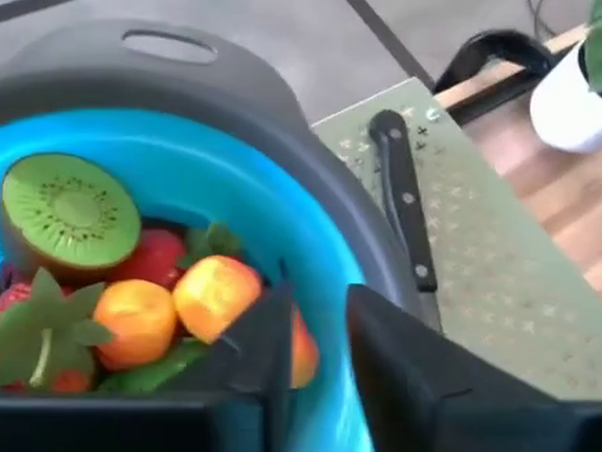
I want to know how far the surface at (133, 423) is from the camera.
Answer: Estimated at 3.4cm.
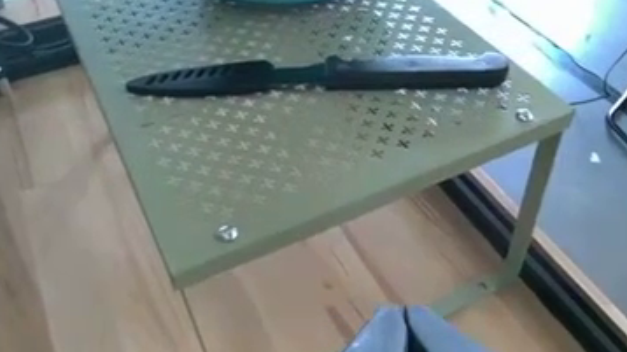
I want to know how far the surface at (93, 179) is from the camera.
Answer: Estimated at 50.8cm.
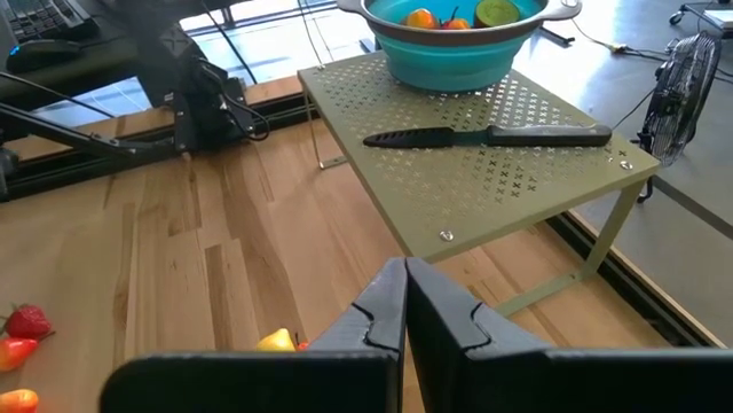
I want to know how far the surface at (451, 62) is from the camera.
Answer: Estimated at 34.7cm.
